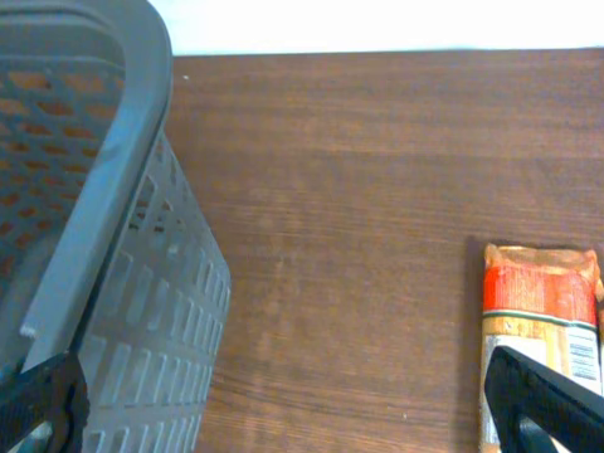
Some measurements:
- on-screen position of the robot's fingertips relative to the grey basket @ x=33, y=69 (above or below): Below
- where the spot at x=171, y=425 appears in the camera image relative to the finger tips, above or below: Below
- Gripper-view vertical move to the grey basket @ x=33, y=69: Up
